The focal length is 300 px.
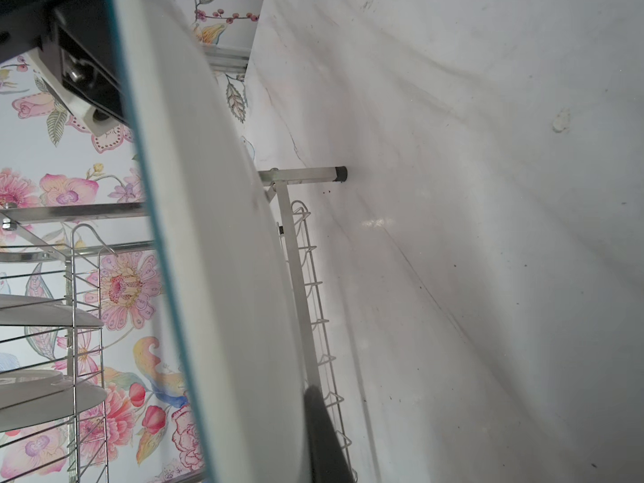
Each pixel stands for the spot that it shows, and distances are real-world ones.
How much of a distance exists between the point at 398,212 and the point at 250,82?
1.767 ft

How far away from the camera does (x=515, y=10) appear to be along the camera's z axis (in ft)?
0.559

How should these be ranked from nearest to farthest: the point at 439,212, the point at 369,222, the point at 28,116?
the point at 439,212 → the point at 369,222 → the point at 28,116

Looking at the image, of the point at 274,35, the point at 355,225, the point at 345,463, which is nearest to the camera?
the point at 345,463

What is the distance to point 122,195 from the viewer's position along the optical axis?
1.932ft

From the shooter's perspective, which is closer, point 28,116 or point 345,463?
point 345,463

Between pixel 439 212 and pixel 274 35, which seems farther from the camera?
pixel 274 35

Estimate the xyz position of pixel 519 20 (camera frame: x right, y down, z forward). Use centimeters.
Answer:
(10.4, -11.0, 16.9)

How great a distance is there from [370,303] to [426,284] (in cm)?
8.1

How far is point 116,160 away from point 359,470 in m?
0.671

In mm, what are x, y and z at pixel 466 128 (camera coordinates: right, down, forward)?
(92, -69, 204)

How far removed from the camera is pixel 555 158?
162mm

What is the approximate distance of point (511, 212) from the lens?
0.184 m

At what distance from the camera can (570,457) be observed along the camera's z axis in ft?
0.561

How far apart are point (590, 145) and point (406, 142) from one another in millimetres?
120

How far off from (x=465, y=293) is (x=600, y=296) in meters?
0.072

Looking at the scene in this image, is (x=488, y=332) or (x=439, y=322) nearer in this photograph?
(x=488, y=332)

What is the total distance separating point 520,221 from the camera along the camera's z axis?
180mm

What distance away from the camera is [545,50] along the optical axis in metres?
0.161

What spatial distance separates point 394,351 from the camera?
0.290 metres

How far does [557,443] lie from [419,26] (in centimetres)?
26.0

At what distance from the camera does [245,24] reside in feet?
2.150

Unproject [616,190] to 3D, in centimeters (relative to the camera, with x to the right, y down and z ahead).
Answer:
(12.7, -2.1, 14.4)
